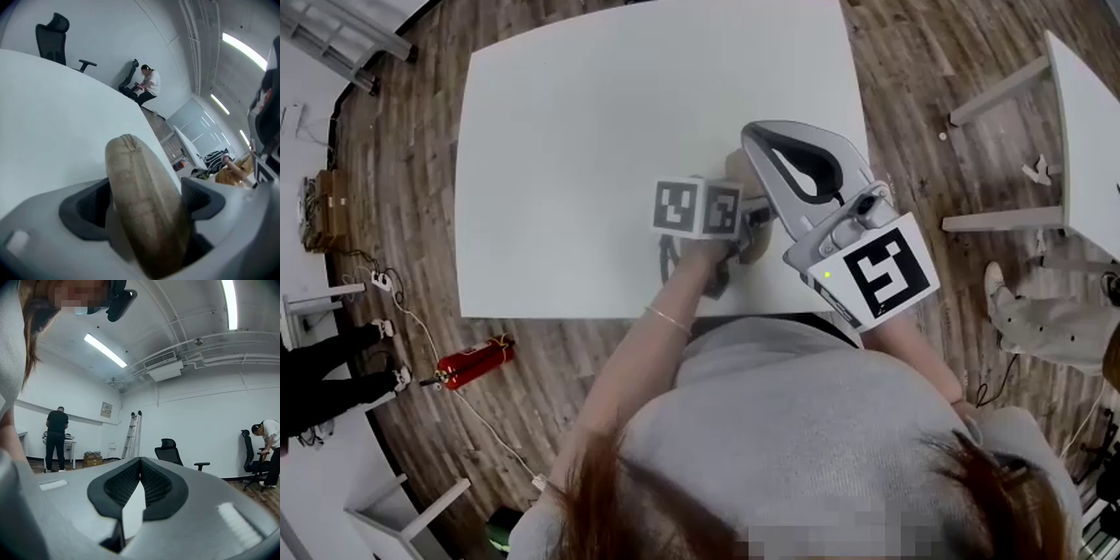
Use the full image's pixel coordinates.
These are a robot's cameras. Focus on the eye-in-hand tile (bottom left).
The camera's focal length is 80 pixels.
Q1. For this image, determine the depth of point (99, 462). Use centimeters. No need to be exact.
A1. 232 cm

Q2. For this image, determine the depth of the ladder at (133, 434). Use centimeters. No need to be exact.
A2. 262 cm

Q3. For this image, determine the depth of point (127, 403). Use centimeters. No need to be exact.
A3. 322 cm

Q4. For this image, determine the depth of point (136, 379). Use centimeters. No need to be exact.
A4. 289 cm

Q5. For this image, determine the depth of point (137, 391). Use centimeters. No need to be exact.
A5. 305 cm

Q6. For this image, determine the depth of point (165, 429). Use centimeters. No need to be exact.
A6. 214 cm

